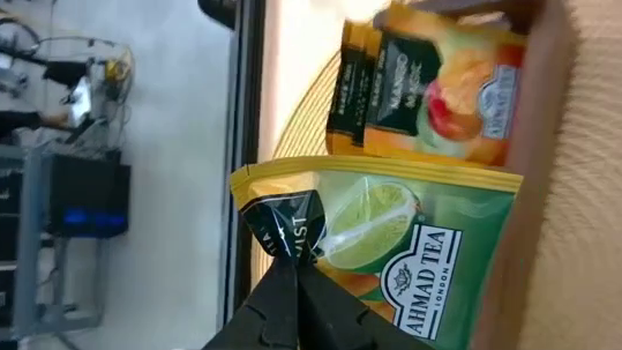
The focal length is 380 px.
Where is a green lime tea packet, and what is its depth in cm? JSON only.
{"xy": [394, 221], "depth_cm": 10.7}
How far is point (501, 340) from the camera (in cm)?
18.2
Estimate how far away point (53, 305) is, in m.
2.544
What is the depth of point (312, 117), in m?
0.289
